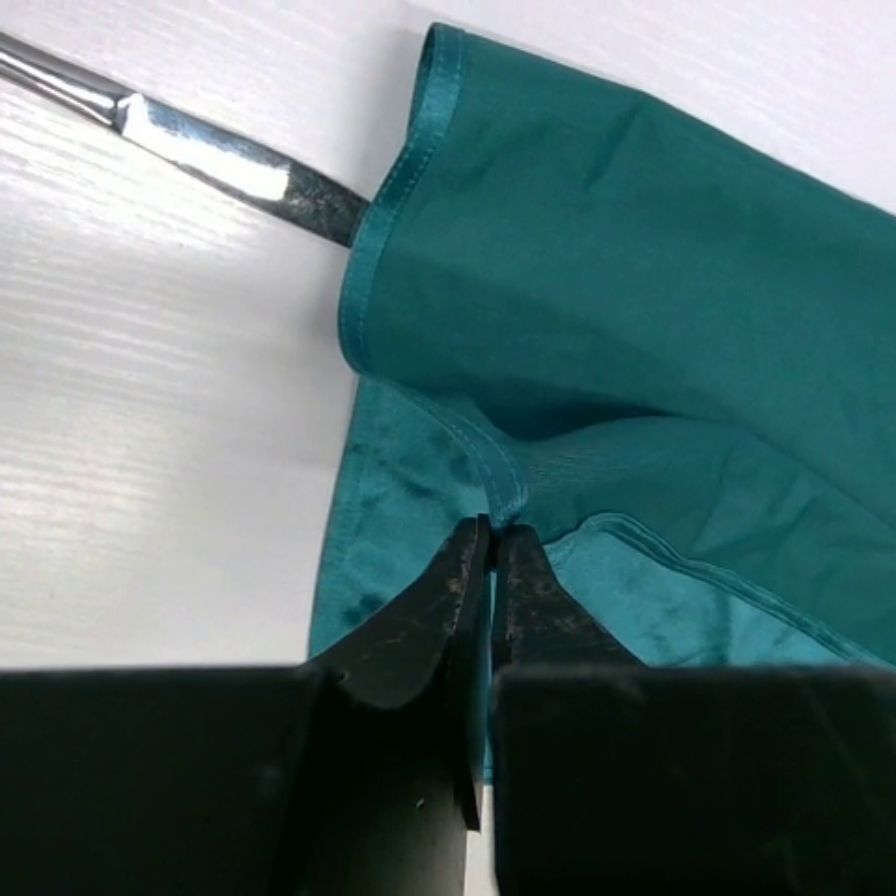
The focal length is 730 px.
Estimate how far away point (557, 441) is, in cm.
25.4
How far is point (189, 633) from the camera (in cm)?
23.0
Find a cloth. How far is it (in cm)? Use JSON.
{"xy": [792, 428], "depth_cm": 28.4}
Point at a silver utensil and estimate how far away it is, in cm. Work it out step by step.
Location: (232, 163)
Opposite edges: (128, 139), (149, 97)
Apparent span = √((149 − 128)² + (139 − 97)²) = 47 px
True span ≈ 1.2 cm
Distance from the camera = focal length × true span / apparent span = 730 × 1.2 / 47 = 18.6 cm
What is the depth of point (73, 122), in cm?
18.7
